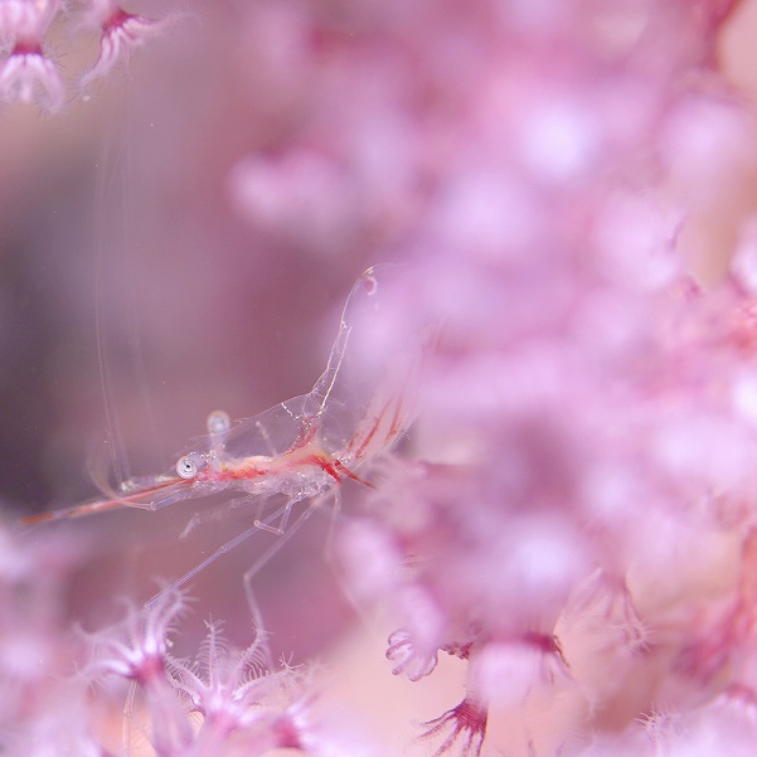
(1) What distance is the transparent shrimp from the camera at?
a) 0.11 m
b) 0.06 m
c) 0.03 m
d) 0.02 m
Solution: b
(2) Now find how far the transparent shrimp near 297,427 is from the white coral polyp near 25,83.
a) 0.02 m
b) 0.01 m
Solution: a
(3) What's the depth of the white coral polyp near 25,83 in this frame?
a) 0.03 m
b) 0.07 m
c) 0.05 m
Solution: c
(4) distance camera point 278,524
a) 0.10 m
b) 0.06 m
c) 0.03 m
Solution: b
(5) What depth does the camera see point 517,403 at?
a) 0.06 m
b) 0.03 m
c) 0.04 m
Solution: c
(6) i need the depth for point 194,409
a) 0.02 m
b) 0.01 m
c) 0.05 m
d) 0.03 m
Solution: c
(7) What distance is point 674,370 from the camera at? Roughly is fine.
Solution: 0.04 m
